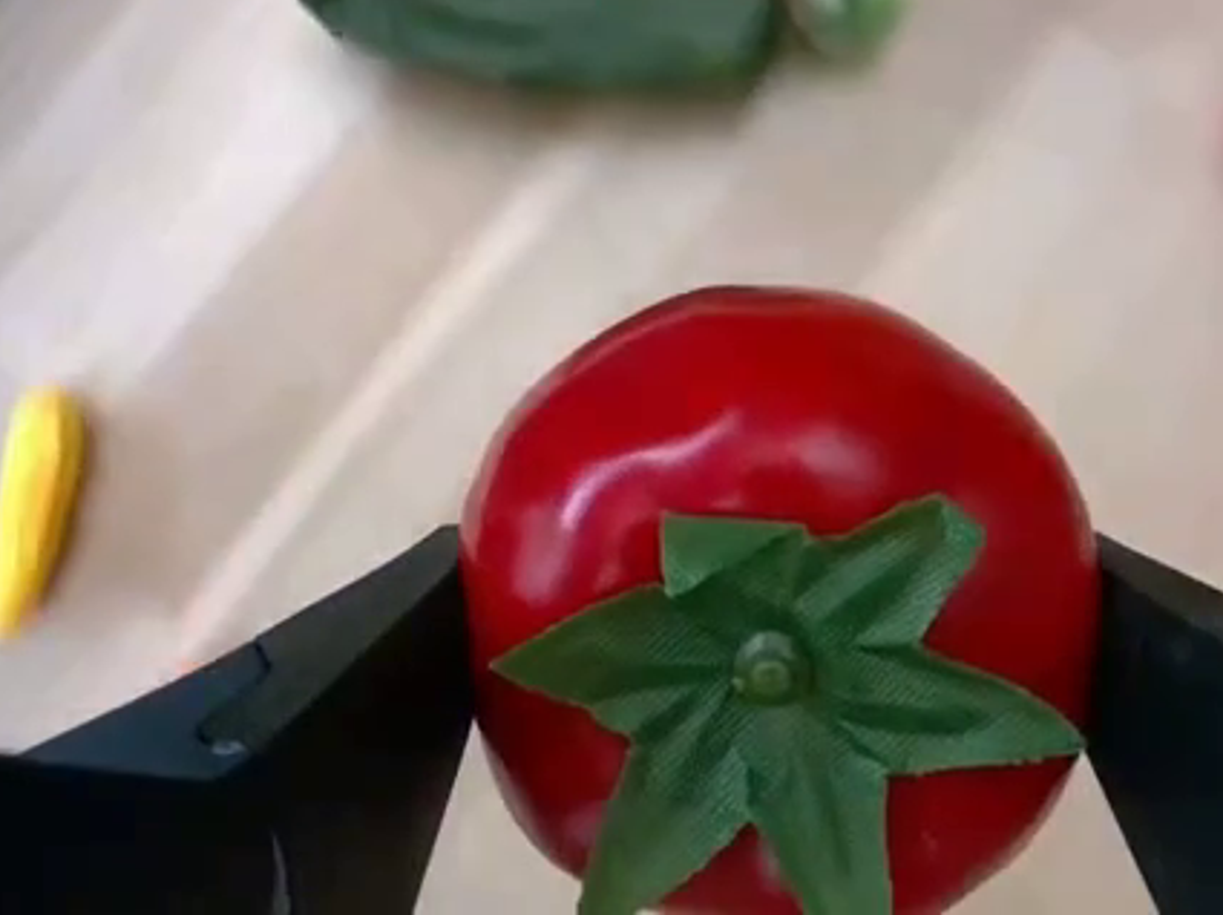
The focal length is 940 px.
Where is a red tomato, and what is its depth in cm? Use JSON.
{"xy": [775, 456], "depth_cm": 8.2}
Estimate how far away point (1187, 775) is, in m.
0.08
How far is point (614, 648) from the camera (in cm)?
7.8
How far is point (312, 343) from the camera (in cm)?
25.4
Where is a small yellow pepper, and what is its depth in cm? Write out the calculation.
Location: (35, 499)
Edge pixels: (16, 637), (57, 388)
Size in the image = sqrt((57 - 16)**2 + (637 - 388)**2) = 252 px
Physical size ~ 6.8 cm
Depth = focal length * physical size / size in the image = 940 * 6.8 / 252 = 25.4 cm
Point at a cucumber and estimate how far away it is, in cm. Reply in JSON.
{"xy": [545, 18], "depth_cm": 22.8}
